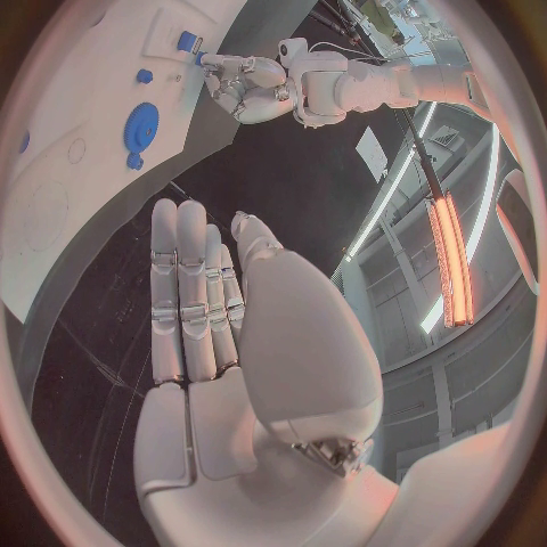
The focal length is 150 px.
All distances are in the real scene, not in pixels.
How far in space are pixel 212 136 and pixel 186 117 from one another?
0.194 m

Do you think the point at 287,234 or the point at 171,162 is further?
the point at 287,234

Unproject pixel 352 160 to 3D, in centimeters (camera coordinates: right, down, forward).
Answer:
(58.1, -62.1, 85.5)

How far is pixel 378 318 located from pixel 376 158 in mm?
2500

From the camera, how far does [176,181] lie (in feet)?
2.552

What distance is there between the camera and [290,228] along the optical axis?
1.008 m

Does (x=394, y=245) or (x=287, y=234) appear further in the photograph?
(x=394, y=245)

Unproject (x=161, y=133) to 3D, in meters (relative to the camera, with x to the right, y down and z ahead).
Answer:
(-0.181, -0.189, 0.182)

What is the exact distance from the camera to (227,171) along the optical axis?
0.798 m

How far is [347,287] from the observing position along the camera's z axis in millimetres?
2133

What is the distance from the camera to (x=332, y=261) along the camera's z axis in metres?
1.126

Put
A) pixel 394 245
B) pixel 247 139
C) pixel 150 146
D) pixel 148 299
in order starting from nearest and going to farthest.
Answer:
pixel 150 146 → pixel 148 299 → pixel 247 139 → pixel 394 245

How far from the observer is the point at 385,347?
211.8cm

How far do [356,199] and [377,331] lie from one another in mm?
2368

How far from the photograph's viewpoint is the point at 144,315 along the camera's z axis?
53.0cm

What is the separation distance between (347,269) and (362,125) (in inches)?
79.37

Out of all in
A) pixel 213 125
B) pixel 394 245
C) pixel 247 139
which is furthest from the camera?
pixel 394 245

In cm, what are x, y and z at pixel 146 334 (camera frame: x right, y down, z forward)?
(-52.2, 21.2, 51.7)

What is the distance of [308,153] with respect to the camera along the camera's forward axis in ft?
2.717

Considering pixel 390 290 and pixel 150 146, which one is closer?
pixel 150 146

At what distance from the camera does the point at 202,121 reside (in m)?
0.279

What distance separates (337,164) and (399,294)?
2506 millimetres

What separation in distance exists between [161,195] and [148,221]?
0.149 metres
